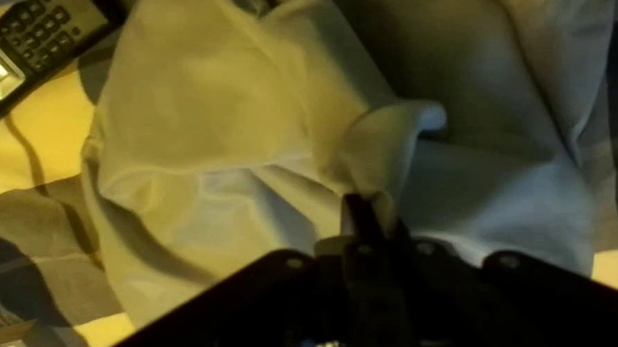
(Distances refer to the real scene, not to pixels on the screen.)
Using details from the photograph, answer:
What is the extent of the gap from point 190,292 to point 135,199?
6.4 centimetres

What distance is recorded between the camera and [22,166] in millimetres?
376

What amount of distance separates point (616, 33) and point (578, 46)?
0.070 m

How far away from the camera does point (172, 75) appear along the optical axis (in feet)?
0.852

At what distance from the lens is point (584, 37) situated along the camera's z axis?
0.246 m

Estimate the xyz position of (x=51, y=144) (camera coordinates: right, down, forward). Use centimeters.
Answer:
(-19.0, -2.2, 36.4)

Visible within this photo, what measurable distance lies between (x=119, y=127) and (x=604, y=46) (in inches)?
9.70

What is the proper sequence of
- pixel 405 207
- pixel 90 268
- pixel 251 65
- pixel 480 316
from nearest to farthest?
pixel 480 316
pixel 405 207
pixel 251 65
pixel 90 268

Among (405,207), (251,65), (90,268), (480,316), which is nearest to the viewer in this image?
(480,316)

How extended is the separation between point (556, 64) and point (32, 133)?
1.113ft

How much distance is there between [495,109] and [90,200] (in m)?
0.235

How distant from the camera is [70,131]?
357 mm

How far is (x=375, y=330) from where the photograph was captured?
0.091 meters

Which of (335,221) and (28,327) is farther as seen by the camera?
(28,327)

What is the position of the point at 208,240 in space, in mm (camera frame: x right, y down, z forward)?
(-58, 38, 288)

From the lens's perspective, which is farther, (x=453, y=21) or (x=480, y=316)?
(x=453, y=21)

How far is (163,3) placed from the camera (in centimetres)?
25.6

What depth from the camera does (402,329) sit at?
0.092 m

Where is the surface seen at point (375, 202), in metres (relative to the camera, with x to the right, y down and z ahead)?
(0.020, 0.009, 0.161)

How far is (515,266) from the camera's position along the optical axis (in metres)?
0.122

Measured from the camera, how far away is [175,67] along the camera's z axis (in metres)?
0.258

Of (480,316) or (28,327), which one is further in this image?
(28,327)
